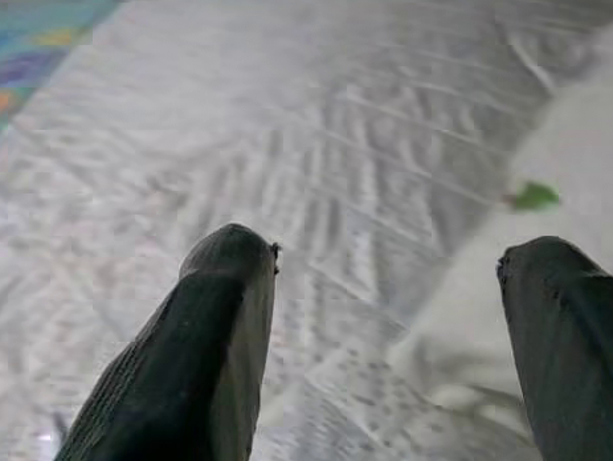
Would you say the spot at pixel (311, 229) sits under 80 cm away from the camera? Write 1 for yes and 0 for no.

1

Where along the depth axis is the spot at pixel (487, 433), counting from the camera?

approx. 40.0 cm

Checking: how far is the spot at pixel (94, 322) from my camera right now?

approx. 57.8 cm

closer to camera: the spot at pixel (237, 176) or the spot at pixel (306, 380)?

the spot at pixel (306, 380)

How far away does the spot at pixel (327, 424) sit from the point where this was shot?

approx. 43.5 cm

please estimate depth for the spot at pixel (474, 8)

approx. 100.8 cm

